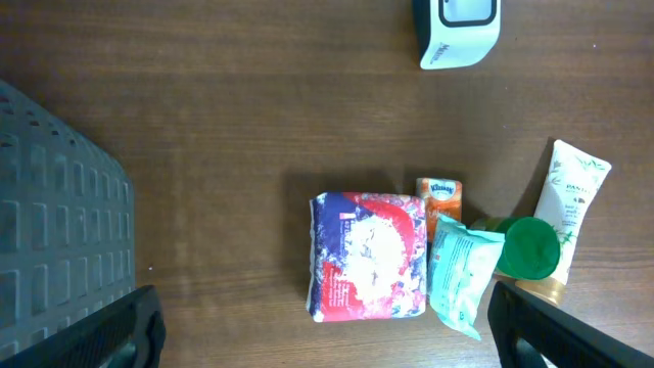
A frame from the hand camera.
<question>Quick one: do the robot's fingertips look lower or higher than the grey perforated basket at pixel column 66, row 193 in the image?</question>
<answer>lower</answer>
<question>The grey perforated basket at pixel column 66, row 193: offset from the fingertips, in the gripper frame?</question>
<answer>19.5 centimetres to the left, then 4.2 centimetres down, then 14.5 centimetres forward</answer>
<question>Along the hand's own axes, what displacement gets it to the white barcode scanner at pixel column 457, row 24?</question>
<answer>15.1 centimetres to the right, then 7.1 centimetres up, then 36.1 centimetres forward</answer>
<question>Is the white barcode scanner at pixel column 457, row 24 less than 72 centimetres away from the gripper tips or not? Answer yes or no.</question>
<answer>yes</answer>
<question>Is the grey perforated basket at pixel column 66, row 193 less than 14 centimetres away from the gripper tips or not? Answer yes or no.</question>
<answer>no</answer>
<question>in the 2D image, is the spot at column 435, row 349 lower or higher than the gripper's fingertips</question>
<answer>lower</answer>
